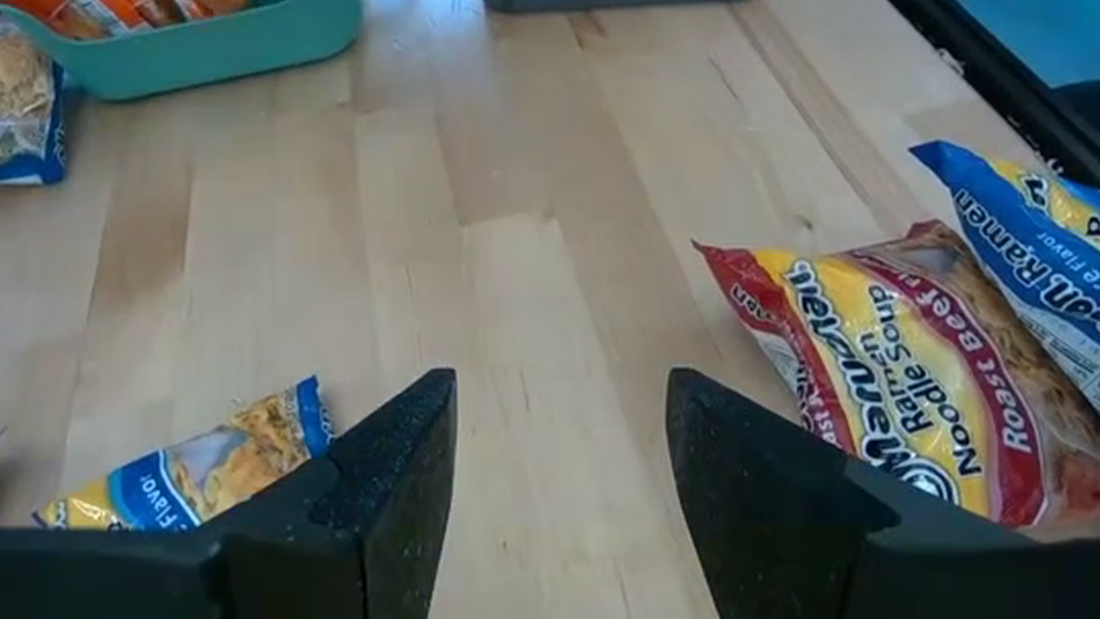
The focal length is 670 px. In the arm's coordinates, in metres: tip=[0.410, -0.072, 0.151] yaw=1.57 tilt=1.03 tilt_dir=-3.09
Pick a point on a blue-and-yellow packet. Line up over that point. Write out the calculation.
Blue-and-yellow packet: at (195, 476)
Spot straight below the gripper: (572, 608)
Gap right in the image ≈ -0.132 m
Gap up in the image ≈ 0.040 m
Image right, in the arm's axes = (cos(yaw), sin(yaw)) = (cos(1.57), sin(1.57)) = (0.001, 1.000)
Image up, in the arm's axes = (-sin(yaw), cos(yaw)) = (-1.000, 0.001)
Move = gap right × image right + gap up × image up = -0.132 × (0.001, 1.000) + 0.040 × (-1.000, 0.001) = (-0.040, -0.132) m
New position = tip + move = (0.410, -0.072) + (-0.040, -0.132) = (0.370, -0.204) m
Distance to move = √((-0.040)² + (-0.132)²) = 0.138 m
Lined up before the move (within 0.02 m)? 0.138 ≥ 0.02, so no
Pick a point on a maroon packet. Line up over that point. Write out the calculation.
Maroon packet: at (902, 384)
Spot straight below the gripper: (572, 608)
Gap right in the image ≈ 0.114 m
Gap up in the image ≈ 0.055 m
Image right, in the arm's axes = (cos(yaw), sin(yaw)) = (cos(1.57), sin(1.57)) = (0.001, 1.000)
Image up, in the arm's axes = (-sin(yaw), cos(yaw)) = (-1.000, 0.001)
Move = gap right × image right + gap up × image up = 0.114 × (0.001, 1.000) + 0.055 × (-1.000, 0.001) = (-0.055, 0.114) m
New position = tip + move = (0.410, -0.072) + (-0.055, 0.114) = (0.355, 0.042) m
Distance to move = √((-0.055)² + 0.114²) = 0.127 m
Lined up before the move (within 0.02 m)? 0.127 ≥ 0.02, so no
